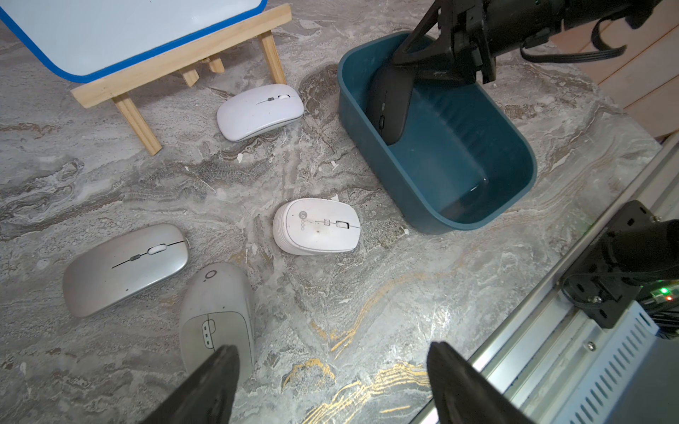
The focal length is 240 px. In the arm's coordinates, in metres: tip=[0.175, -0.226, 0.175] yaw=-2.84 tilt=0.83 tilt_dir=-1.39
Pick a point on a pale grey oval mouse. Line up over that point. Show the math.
Pale grey oval mouse: at (131, 262)
Where the gripper would land: (314, 325)
Gap right in the image ≈ -0.176 m
Gap up in the image ≈ 0.055 m
Image right, in the arm's axes = (cos(yaw), sin(yaw)) = (cos(-2.84), sin(-2.84)) = (-0.955, -0.297)
Image up, in the arm's axes = (-sin(yaw), cos(yaw)) = (0.297, -0.955)
Move = gap right × image right + gap up × image up = -0.176 × (-0.955, -0.297) + 0.055 × (0.297, -0.955) = (0.184, 0.000) m
Target = tip + move = (0.175, -0.226) + (0.184, 0.000) = (0.359, -0.226) m
Length of the move = √(0.184² + 0.000²) = 0.184 m
Already lined up (within 0.02 m)? 0.184 ≥ 0.02, so no
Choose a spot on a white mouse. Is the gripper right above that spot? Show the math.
White mouse: at (317, 225)
Where the gripper would land: (314, 325)
Gap right in the image ≈ -0.001 m
Gap up in the image ≈ 0.092 m
Image right, in the arm's axes = (cos(yaw), sin(yaw)) = (cos(-2.84), sin(-2.84)) = (-0.955, -0.297)
Image up, in the arm's axes = (-sin(yaw), cos(yaw)) = (0.297, -0.955)
Move = gap right × image right + gap up × image up = -0.001 × (-0.955, -0.297) + 0.092 × (0.297, -0.955) = (0.028, -0.088) m
Target = tip + move = (0.175, -0.226) + (0.028, -0.088) = (0.203, -0.314) m
Length of the move = √(0.028² + (-0.088)²) = 0.092 m
Lined up (within 0.02 m)? 0.092 ≥ 0.02, so no
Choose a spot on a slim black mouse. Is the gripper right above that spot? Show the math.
Slim black mouse: at (392, 83)
Where the gripper would land: (314, 325)
Gap right in the image ≈ 0.089 m
Gap up in the image ≈ 0.263 m
Image right, in the arm's axes = (cos(yaw), sin(yaw)) = (cos(-2.84), sin(-2.84)) = (-0.955, -0.297)
Image up, in the arm's axes = (-sin(yaw), cos(yaw)) = (0.297, -0.955)
Move = gap right × image right + gap up × image up = 0.089 × (-0.955, -0.297) + 0.263 × (0.297, -0.955) = (-0.007, -0.278) m
Target = tip + move = (0.175, -0.226) + (-0.007, -0.278) = (0.168, -0.504) m
Length of the move = √((-0.007)² + (-0.278)²) = 0.278 m
Lined up (within 0.02 m)? 0.278 ≥ 0.02, so no
